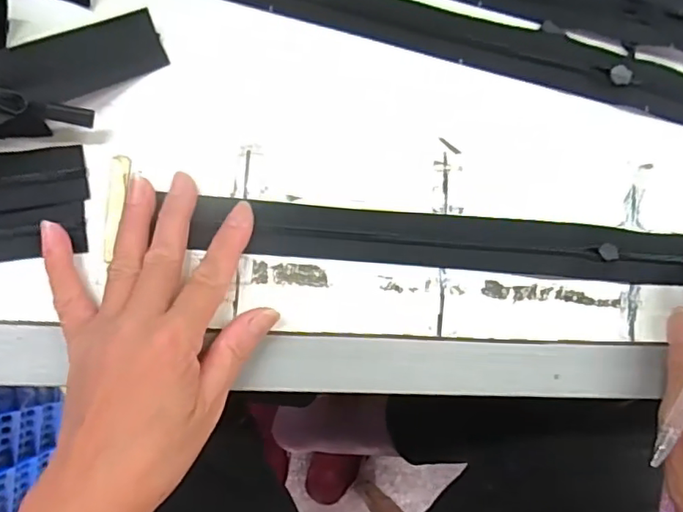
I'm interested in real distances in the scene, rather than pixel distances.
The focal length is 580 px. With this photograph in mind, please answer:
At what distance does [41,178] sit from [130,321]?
9.9 centimetres

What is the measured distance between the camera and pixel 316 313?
31.5 centimetres

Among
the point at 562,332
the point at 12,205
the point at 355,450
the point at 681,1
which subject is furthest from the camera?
the point at 355,450

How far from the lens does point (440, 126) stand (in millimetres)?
348

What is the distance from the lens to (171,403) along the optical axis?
0.851 feet

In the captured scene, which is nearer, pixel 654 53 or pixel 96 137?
pixel 96 137

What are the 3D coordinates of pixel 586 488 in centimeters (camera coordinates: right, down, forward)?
(18.3, 17.5, 43.0)

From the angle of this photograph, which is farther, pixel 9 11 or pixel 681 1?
pixel 681 1

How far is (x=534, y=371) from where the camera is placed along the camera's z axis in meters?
0.340

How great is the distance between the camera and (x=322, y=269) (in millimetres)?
323

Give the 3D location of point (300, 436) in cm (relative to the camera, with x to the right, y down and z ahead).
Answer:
(-5.4, 23.7, 72.9)

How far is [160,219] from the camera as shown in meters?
0.298

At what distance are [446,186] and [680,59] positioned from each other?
159 millimetres

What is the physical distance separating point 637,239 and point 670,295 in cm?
3.9

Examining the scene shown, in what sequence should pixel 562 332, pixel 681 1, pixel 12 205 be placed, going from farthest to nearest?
pixel 681 1 > pixel 562 332 > pixel 12 205

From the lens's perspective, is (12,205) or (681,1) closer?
(12,205)

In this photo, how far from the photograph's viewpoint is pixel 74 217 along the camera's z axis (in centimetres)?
30.5

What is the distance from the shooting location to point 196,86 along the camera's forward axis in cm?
33.2

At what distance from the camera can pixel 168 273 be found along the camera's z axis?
28.9 cm

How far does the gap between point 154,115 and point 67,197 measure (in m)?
0.067

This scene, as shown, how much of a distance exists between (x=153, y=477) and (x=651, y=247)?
0.994ft

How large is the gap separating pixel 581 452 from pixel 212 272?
31.6cm

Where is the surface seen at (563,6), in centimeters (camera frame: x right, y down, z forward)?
(13.1, -14.7, 36.6)
